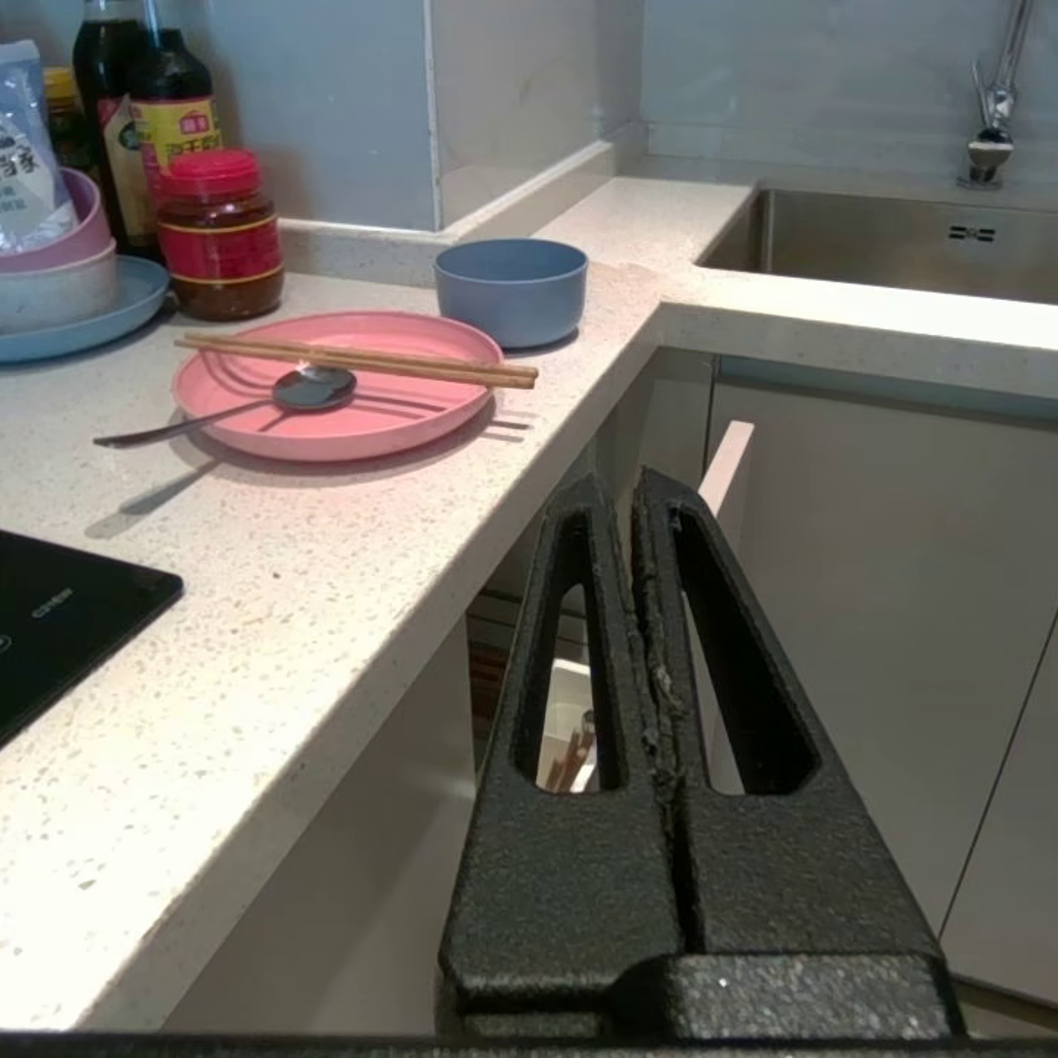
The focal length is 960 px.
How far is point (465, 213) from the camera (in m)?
0.838
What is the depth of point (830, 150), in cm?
123.5
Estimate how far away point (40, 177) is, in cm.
65.8
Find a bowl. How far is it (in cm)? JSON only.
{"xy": [537, 303], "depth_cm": 67.5}
